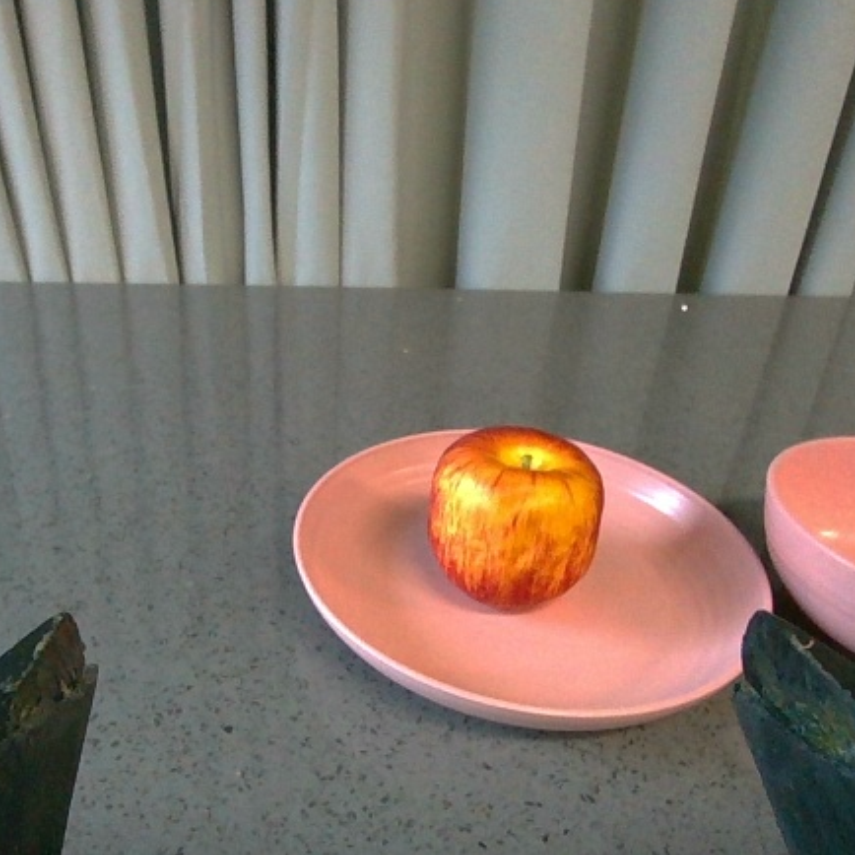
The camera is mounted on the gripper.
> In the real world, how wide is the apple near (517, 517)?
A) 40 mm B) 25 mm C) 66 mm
C
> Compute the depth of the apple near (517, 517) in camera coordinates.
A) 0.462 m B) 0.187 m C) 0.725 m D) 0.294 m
D
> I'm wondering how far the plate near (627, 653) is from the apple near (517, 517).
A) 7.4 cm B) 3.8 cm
A
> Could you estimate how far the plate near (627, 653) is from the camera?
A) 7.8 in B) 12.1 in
B
